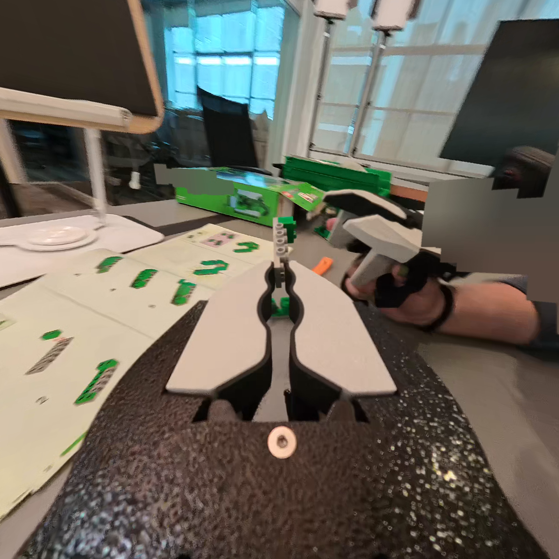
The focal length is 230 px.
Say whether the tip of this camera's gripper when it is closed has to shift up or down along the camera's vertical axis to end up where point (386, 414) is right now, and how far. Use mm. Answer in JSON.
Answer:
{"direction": "down", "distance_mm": 43}

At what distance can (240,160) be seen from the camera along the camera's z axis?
1.392m

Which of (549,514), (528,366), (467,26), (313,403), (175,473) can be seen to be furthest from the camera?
(467,26)

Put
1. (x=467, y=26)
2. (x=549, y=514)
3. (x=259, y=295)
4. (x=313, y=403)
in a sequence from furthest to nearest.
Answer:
(x=467, y=26), (x=549, y=514), (x=259, y=295), (x=313, y=403)

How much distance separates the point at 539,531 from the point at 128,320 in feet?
1.001

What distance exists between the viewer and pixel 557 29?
172.8 cm

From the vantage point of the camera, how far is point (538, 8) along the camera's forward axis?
2.556 meters

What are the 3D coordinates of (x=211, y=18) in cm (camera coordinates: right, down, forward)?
(-118.6, -453.8, 407.3)

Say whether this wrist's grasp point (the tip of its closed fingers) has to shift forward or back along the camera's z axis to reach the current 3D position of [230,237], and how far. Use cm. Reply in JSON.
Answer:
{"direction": "forward", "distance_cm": 28.7}

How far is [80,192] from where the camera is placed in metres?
2.645

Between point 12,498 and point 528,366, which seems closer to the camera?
point 12,498

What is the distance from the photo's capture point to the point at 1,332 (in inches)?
7.45

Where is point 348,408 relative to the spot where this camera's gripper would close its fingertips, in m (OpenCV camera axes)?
(0.017, 0.041, -0.085)

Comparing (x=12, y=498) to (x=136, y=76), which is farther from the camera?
(x=136, y=76)

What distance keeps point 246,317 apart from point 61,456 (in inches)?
5.55

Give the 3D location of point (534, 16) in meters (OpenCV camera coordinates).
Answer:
(2.813, -2.903, 2.588)

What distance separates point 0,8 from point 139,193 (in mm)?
3055

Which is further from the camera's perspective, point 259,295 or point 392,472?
point 259,295

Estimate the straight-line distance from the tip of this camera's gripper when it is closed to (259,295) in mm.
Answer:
49

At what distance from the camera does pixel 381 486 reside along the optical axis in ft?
0.143

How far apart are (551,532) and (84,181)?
13.608 feet

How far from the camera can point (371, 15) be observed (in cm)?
156.1

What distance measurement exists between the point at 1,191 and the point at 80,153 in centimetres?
264.8

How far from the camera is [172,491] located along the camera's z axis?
4.3 centimetres

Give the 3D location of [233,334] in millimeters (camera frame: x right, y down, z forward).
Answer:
(-16, 19, 80)

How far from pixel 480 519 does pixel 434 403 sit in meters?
0.023

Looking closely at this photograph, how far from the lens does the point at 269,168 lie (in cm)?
431.8
